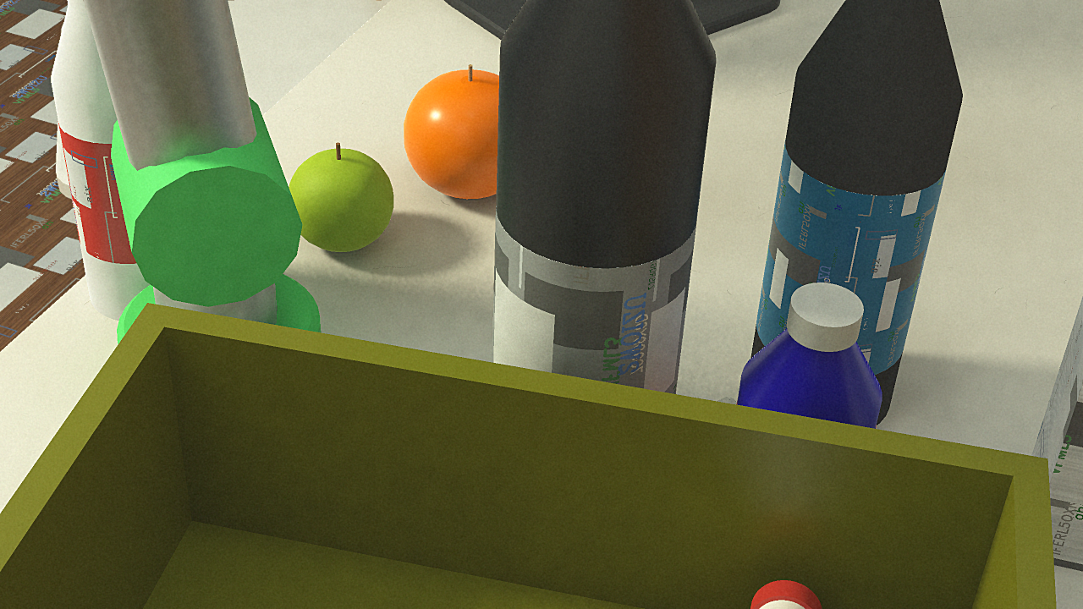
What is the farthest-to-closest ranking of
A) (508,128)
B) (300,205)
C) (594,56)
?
(300,205)
(508,128)
(594,56)

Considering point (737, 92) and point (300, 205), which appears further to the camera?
point (737, 92)

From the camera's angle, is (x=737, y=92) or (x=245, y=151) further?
(x=737, y=92)

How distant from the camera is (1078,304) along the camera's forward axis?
35.12 inches

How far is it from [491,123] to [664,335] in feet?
0.88

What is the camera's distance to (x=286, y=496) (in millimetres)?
702

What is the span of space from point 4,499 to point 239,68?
0.23 m

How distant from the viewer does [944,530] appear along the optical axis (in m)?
0.63

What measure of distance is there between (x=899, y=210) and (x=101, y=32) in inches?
14.34

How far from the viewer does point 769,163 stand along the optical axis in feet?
3.28

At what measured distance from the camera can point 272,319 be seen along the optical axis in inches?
31.07

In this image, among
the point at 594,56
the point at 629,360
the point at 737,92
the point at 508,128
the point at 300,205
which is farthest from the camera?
the point at 737,92

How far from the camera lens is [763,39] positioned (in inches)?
44.57

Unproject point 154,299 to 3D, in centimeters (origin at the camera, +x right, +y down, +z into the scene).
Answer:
(-20.2, -0.3, 80.6)

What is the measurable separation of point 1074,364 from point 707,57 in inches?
9.11

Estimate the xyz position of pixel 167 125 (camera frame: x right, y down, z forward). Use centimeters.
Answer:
(-16.7, -8.0, 68.9)

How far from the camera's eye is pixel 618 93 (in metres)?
0.59

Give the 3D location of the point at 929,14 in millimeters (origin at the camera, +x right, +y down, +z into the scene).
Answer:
(168, -126, 671)

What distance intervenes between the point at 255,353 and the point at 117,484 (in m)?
0.08

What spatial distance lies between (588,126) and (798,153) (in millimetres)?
153

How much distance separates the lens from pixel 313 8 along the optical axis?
202.6cm

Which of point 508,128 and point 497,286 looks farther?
point 497,286

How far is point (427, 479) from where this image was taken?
2.215 ft
